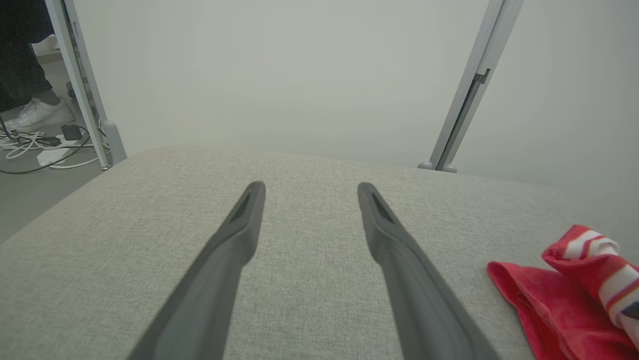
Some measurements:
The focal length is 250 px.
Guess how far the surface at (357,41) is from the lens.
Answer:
558 mm
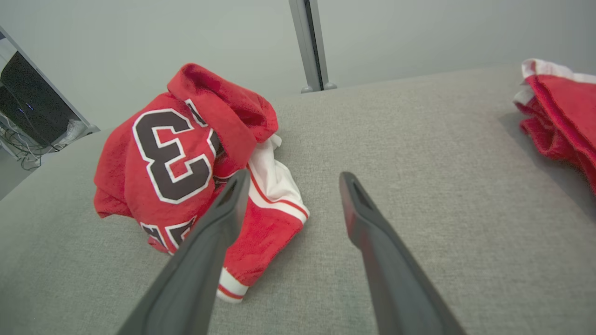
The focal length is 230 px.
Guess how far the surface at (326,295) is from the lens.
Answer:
159 mm
